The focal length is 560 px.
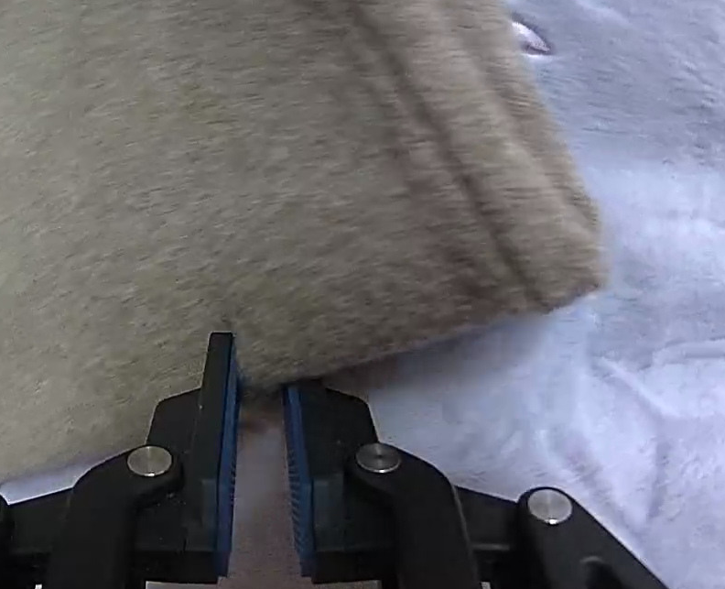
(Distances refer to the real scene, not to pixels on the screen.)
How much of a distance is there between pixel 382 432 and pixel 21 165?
0.142m

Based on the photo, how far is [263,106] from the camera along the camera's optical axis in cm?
10.2

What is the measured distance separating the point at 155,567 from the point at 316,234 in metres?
0.062

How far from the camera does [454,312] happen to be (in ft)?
0.291

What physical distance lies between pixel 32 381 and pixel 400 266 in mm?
148

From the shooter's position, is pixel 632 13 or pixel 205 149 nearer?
pixel 632 13

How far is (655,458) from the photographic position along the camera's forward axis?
0.286 ft

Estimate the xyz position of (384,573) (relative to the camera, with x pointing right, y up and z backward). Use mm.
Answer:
(5, -39, -72)

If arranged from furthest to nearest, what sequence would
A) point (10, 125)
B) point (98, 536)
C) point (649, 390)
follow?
1. point (10, 125)
2. point (649, 390)
3. point (98, 536)

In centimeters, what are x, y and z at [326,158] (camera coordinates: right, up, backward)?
(-0.6, 2.4, -9.7)

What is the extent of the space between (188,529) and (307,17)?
3.41 inches

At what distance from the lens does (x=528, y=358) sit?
0.326 feet

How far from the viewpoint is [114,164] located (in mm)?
131

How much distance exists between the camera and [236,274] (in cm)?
11.3

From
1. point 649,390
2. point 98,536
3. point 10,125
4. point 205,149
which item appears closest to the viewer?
point 98,536

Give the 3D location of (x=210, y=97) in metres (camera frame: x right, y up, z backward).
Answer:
(-0.032, 0.041, -0.110)

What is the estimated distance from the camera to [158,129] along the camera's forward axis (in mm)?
120

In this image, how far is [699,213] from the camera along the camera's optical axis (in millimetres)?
82

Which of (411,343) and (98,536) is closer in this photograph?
(98,536)

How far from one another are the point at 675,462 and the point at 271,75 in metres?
0.104

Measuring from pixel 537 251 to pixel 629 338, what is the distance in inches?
1.15

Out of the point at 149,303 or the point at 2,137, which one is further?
the point at 2,137

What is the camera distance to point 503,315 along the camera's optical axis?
0.085 metres
